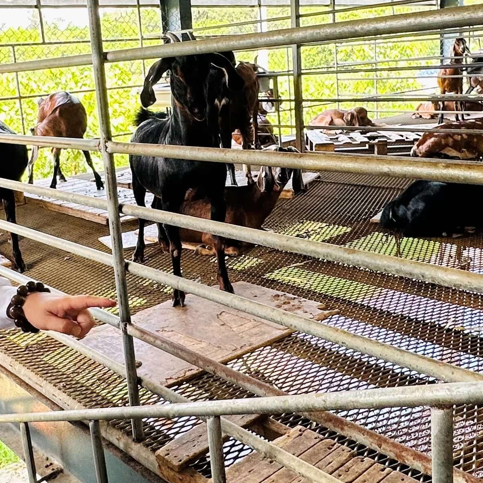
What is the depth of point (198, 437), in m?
2.318
